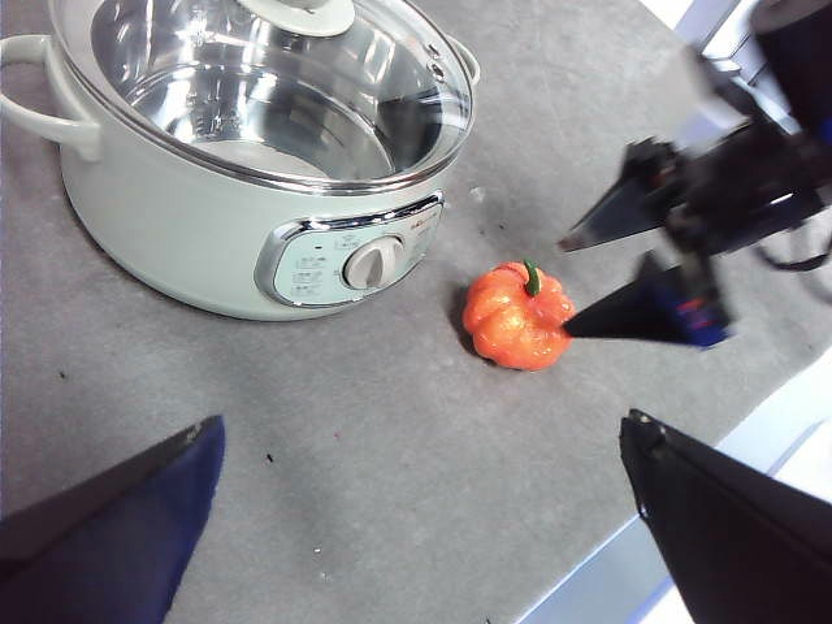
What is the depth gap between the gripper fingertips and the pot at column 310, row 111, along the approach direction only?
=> Roughly 38.6 centimetres ahead of the tips.
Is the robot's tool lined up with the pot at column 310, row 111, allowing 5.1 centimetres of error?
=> no
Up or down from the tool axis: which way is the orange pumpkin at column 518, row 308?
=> It's down.
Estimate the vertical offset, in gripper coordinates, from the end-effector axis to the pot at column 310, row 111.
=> It's 5.7 centimetres up.
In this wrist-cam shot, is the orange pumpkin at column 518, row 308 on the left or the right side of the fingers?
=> Right, no doubt.
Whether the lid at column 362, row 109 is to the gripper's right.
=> no
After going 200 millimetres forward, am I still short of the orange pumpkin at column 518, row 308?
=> yes
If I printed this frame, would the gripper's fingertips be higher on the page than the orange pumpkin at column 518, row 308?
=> No.
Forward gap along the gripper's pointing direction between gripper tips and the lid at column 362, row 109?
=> 37.2 centimetres in the pointing direction.
